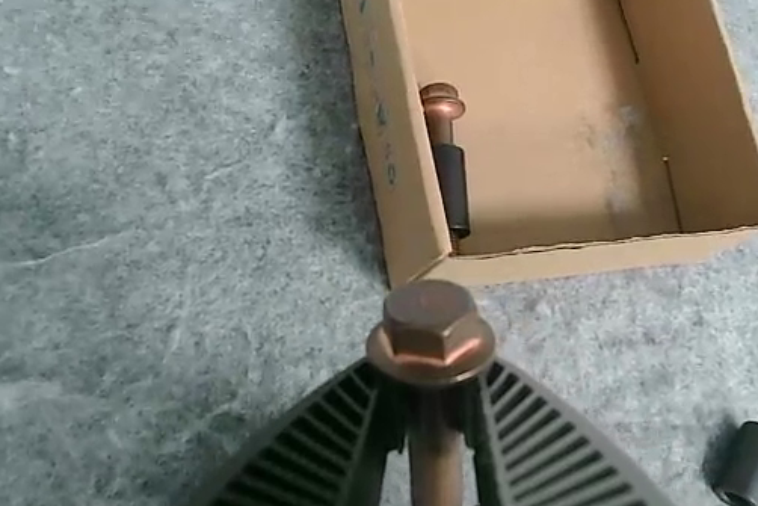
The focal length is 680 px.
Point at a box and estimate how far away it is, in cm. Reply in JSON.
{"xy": [565, 12], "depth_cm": 33.0}
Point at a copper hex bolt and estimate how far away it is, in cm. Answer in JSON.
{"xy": [431, 343], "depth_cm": 10.7}
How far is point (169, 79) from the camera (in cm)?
24.6
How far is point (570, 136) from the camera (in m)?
0.309
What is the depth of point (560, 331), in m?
0.279
